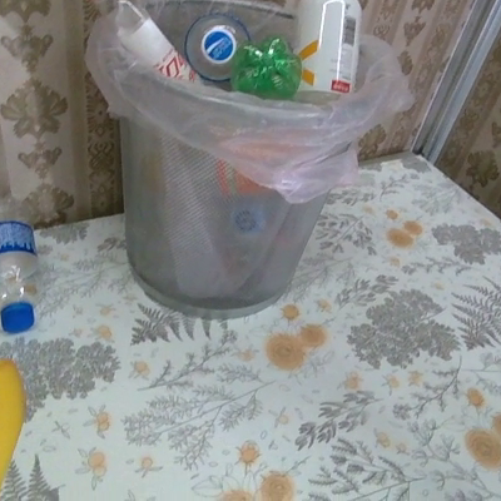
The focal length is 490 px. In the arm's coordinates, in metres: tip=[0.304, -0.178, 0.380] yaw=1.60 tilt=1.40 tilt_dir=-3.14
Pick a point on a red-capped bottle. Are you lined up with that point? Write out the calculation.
Red-capped bottle: pixel (133, 25)
Going straight down, the gripper lands: below the image
Error right in the image ≈ -0.099 m
Error up in the image ≈ 0.358 m
Image right, in the arm's axes = (cos(yaw), sin(yaw)) = (cos(1.60), sin(1.60)) = (-0.029, 1.000)
Image up, in the arm's axes = (-sin(yaw), cos(yaw)) = (-1.000, -0.029)
Move = error right × image right + error up × image up = -0.099 × (-0.029, 1.000) + 0.358 × (-1.000, -0.029) = (-0.355, -0.109) m
Goal = tip + move = (0.304, -0.178) + (-0.355, -0.109) = (-0.051, -0.287) m
Length of the move = √((-0.355)² + (-0.109)²) = 0.371 m
Lined up (within 0.02 m)? 0.371 ≥ 0.02, so no
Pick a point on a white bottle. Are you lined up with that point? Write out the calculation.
White bottle: pixel (330, 38)
Going straight down, the gripper lands: below the image
Error right in the image ≈ 0.077 m
Error up in the image ≈ 0.413 m
Image right, in the arm's axes = (cos(yaw), sin(yaw)) = (cos(1.60), sin(1.60)) = (-0.029, 1.000)
Image up, in the arm's axes = (-sin(yaw), cos(yaw)) = (-1.000, -0.029)
Move = error right × image right + error up × image up = 0.077 × (-0.029, 1.000) + 0.413 × (-1.000, -0.029) = (-0.415, 0.065) m
Goal = tip + move = (0.304, -0.178) + (-0.415, 0.065) = (-0.111, -0.113) m
Length of the move = √((-0.415)² + 0.065²) = 0.420 m
Lined up (within 0.02 m)? 0.420 ≥ 0.02, so no
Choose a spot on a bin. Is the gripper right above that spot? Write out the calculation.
Bin: pixel (189, 238)
Going straight down, the gripper lands: below the image
Error right in the image ≈ -0.029 m
Error up in the image ≈ 0.304 m
Image right, in the arm's axes = (cos(yaw), sin(yaw)) = (cos(1.60), sin(1.60)) = (-0.029, 1.000)
Image up, in the arm's axes = (-sin(yaw), cos(yaw)) = (-1.000, -0.029)
Move = error right × image right + error up × image up = -0.029 × (-0.029, 1.000) + 0.304 × (-1.000, -0.029) = (-0.303, -0.038) m
Goal = tip + move = (0.304, -0.178) + (-0.303, -0.038) = (0.001, -0.216) m
Length of the move = √((-0.303)² + (-0.038)²) = 0.305 m
Lined up (within 0.02 m)? 0.305 ≥ 0.02, so no
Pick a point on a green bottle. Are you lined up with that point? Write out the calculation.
Green bottle: pixel (267, 69)
Going straight down, the gripper lands: below the image
Error right in the image ≈ 0.017 m
Error up in the image ≈ 0.339 m
Image right, in the arm's axes = (cos(yaw), sin(yaw)) = (cos(1.60), sin(1.60)) = (-0.029, 1.000)
Image up, in the arm's axes = (-sin(yaw), cos(yaw)) = (-1.000, -0.029)
Move = error right × image right + error up × image up = 0.017 × (-0.029, 1.000) + 0.339 × (-1.000, -0.029) = (-0.339, 0.007) m
Goal = tip + move = (0.304, -0.178) + (-0.339, 0.007) = (-0.035, -0.171) m
Length of the move = √((-0.339)² + 0.007²) = 0.339 m
Lined up (within 0.02 m)? 0.339 ≥ 0.02, so no
